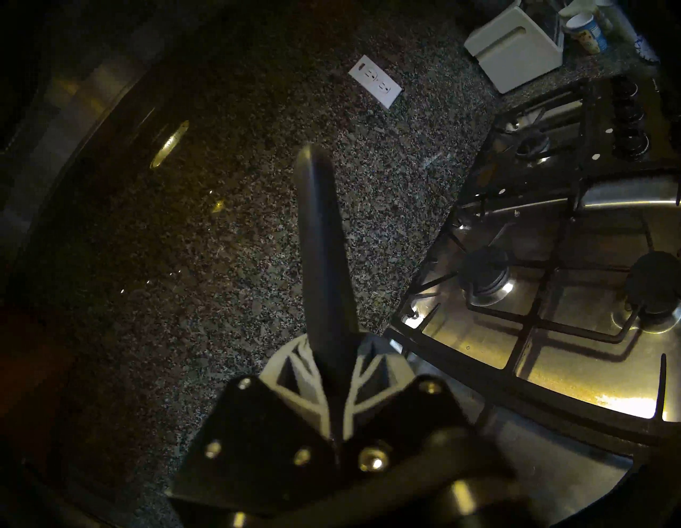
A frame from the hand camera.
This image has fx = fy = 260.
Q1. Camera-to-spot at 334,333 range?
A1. 103 millimetres

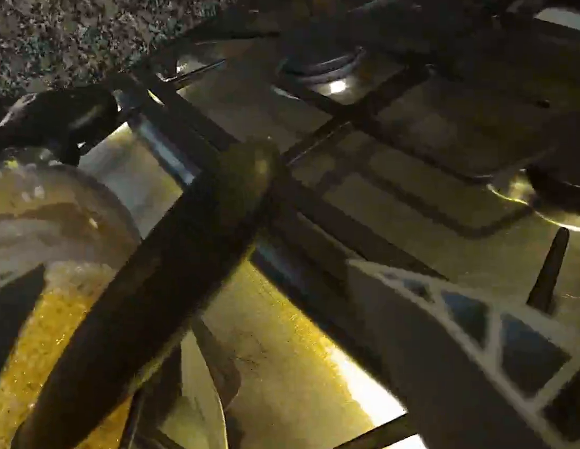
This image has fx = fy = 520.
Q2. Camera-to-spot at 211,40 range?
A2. 470 millimetres

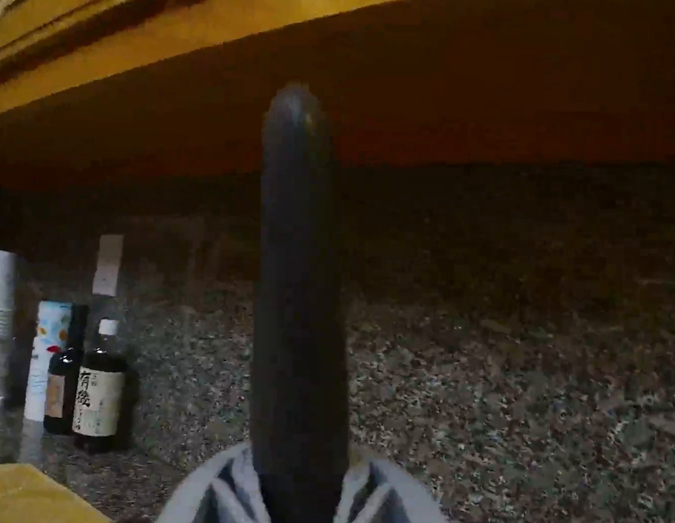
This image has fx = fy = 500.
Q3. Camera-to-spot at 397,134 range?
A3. 512 millimetres

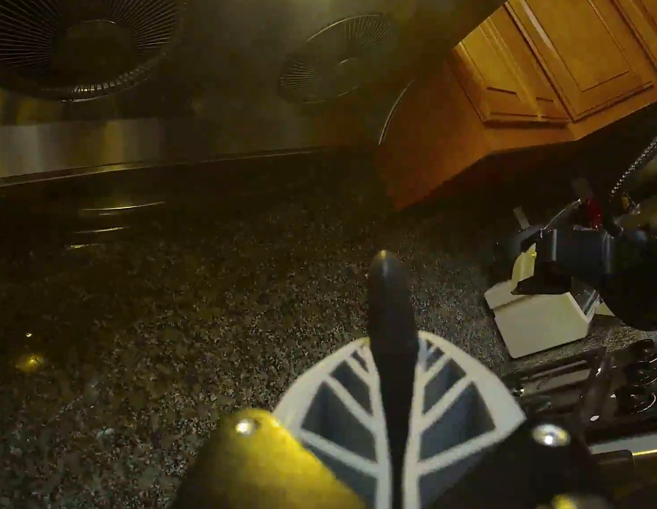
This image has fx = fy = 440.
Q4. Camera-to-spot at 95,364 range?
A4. 525 millimetres

